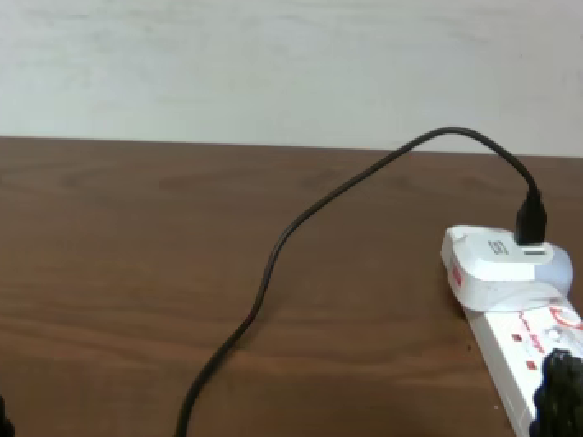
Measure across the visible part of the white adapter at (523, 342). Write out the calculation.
True size ≈ 6.3 cm
Edge pixels: (485, 359), (579, 318)
Size in the image = √((579 - 485)² + (359 - 318)²) = 103 px
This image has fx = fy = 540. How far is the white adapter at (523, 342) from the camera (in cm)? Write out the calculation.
Depth = focal length × true size / size in the image = 540 × 6.3 / 103 = 33.0 cm
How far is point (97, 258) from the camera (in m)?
0.42
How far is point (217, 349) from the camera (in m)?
0.34
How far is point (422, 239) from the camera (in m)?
0.45
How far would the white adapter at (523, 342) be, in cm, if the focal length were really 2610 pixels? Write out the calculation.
Depth = focal length × true size / size in the image = 2610 × 6.3 / 103 = 159.6 cm
